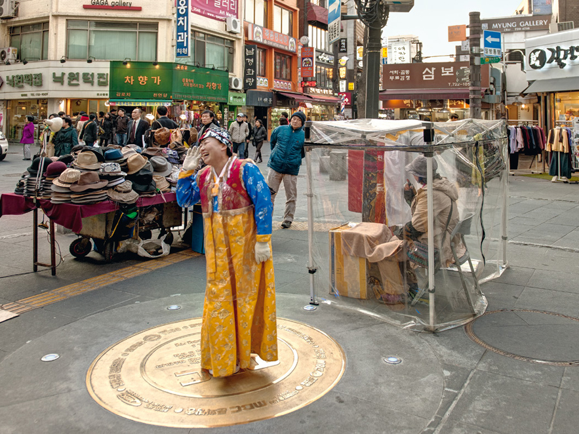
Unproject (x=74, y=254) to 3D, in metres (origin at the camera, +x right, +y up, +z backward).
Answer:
(-2.74, -0.48, -6.96)

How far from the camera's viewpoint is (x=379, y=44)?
734 cm

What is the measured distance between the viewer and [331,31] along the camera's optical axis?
1650 centimetres

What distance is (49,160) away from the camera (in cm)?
647

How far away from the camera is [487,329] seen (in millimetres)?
4551

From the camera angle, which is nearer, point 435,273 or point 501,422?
point 501,422

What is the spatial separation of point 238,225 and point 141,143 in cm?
1095

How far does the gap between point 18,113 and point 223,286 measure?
32618 mm

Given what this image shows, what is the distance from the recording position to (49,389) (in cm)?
357

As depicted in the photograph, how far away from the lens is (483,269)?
5.74 m

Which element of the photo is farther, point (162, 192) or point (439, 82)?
point (439, 82)

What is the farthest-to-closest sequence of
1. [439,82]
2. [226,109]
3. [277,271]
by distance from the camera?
[226,109] → [439,82] → [277,271]

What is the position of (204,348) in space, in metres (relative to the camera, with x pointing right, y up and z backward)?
(-0.57, -0.89, -3.67)

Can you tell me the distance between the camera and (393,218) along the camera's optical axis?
15.9 ft

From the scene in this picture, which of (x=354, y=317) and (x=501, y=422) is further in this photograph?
(x=354, y=317)

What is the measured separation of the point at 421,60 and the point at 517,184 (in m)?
22.1

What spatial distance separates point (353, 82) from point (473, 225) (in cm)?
1587

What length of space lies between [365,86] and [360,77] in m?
12.0

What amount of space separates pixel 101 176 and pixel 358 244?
10.5 feet

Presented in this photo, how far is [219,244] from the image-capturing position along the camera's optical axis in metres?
3.63

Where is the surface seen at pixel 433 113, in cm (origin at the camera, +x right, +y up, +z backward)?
(804, 579, -2988)

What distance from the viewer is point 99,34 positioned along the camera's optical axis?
2957 centimetres

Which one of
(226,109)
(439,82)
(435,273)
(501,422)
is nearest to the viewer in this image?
(501,422)
